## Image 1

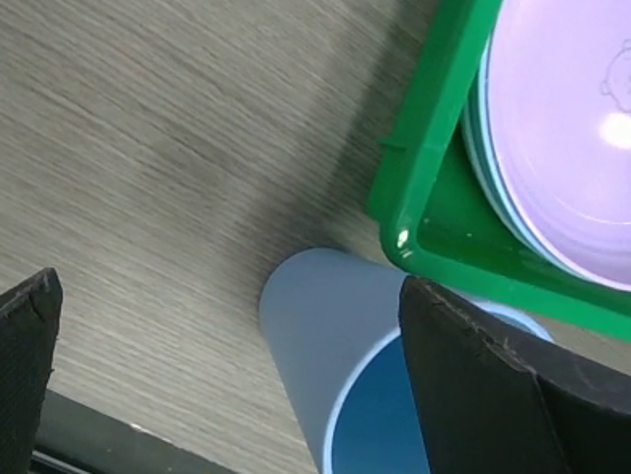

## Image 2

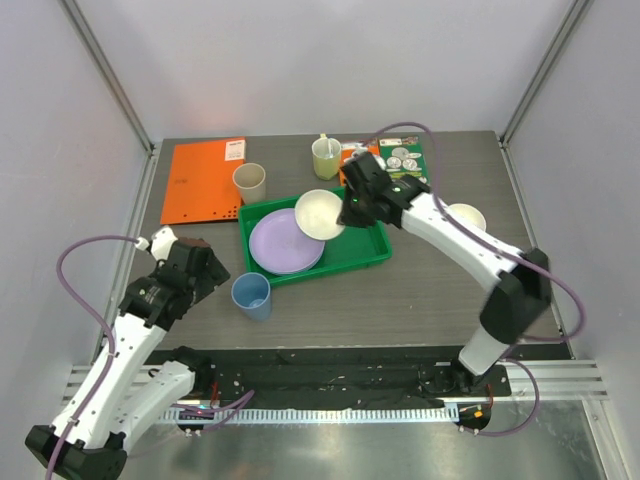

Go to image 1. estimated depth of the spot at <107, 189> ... 10.8 inches
